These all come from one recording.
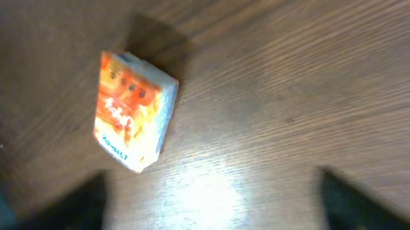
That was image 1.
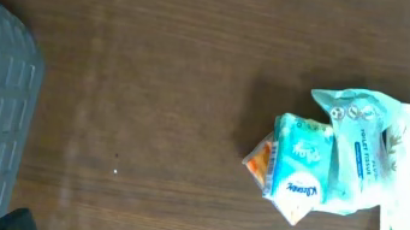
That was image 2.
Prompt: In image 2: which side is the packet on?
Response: right

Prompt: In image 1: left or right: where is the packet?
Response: left

